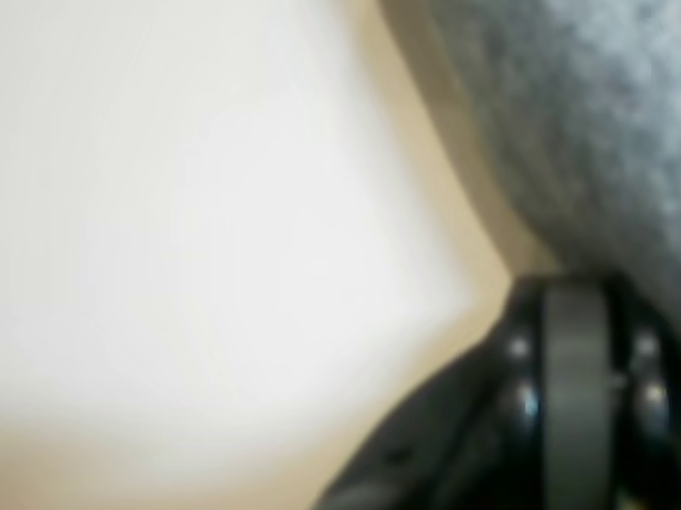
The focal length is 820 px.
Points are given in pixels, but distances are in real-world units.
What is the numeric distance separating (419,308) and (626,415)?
38 mm

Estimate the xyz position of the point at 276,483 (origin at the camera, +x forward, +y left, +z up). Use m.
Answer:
(0.119, 0.009, -0.033)

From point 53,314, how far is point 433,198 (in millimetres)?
56

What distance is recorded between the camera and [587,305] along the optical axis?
9.8 cm

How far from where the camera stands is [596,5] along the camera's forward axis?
4.12 inches

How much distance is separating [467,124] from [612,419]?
51 millimetres

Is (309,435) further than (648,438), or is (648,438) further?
(309,435)

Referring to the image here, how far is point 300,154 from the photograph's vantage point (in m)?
0.126

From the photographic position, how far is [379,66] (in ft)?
0.413

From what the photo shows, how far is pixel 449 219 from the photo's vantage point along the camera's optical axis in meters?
0.120

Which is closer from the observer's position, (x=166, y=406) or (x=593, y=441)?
(x=593, y=441)

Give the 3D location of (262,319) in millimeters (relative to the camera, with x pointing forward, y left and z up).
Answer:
(123, 10, -9)

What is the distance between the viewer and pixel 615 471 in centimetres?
9.1

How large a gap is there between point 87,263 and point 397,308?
4.4 cm

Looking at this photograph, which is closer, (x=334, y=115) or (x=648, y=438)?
(x=648, y=438)

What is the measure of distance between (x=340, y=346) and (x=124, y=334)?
0.030m

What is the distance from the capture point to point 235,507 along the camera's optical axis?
120 millimetres

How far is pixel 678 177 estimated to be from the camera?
0.319ft

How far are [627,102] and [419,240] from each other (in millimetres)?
36

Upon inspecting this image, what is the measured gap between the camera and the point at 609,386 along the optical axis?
9.2 cm

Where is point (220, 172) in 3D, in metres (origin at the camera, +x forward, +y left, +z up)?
(0.127, 0.016, 0.011)
